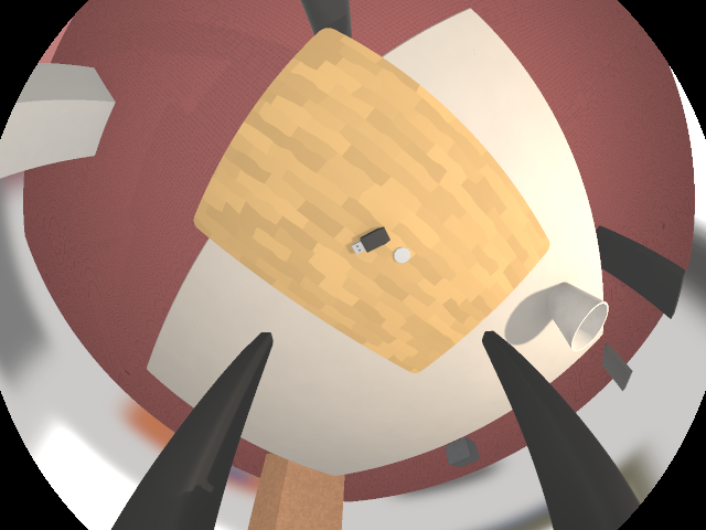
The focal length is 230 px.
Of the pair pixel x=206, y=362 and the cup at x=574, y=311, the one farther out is pixel x=206, y=362.
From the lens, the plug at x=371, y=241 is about 0.257 m away.
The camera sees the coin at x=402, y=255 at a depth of 0.269 m.
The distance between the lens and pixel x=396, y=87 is 0.195 m.
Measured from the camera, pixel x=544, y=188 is 0.226 m away.
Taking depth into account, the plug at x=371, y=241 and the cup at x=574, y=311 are 0.315 m apart.
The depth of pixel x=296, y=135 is 0.220 m.
